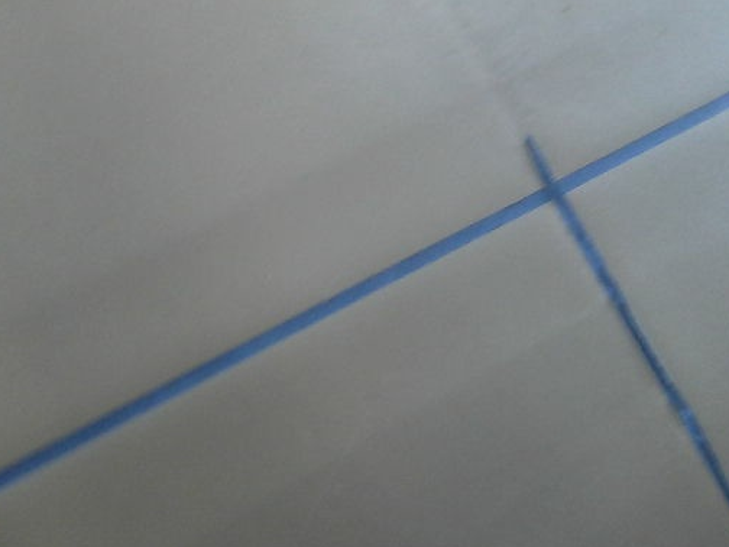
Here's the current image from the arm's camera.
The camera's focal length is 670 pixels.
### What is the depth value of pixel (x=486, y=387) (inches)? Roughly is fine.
16

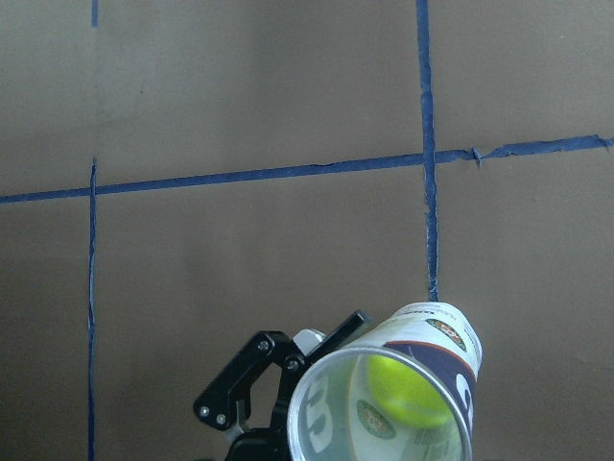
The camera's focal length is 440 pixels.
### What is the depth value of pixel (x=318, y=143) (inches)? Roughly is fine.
17

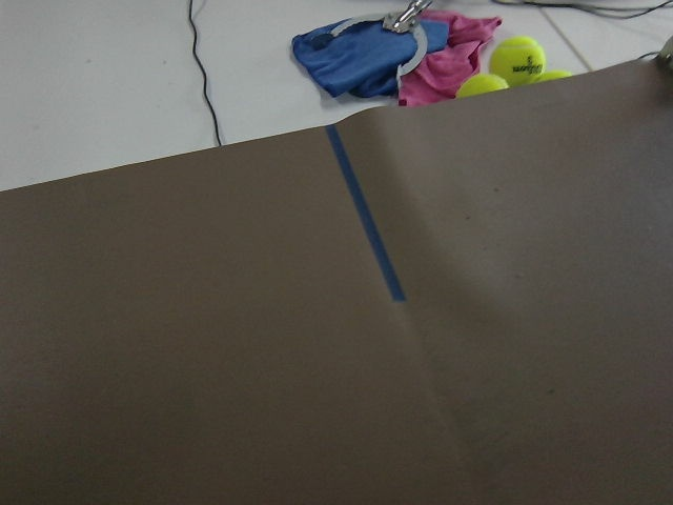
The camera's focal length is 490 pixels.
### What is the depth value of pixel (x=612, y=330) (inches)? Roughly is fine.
14

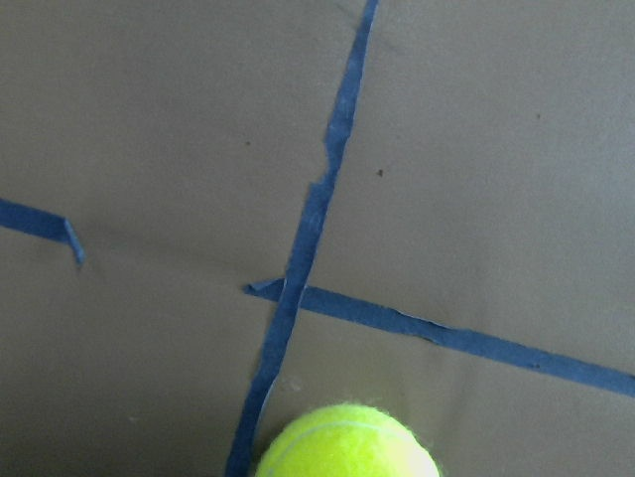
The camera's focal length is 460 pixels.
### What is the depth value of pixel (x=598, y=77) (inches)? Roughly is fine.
8

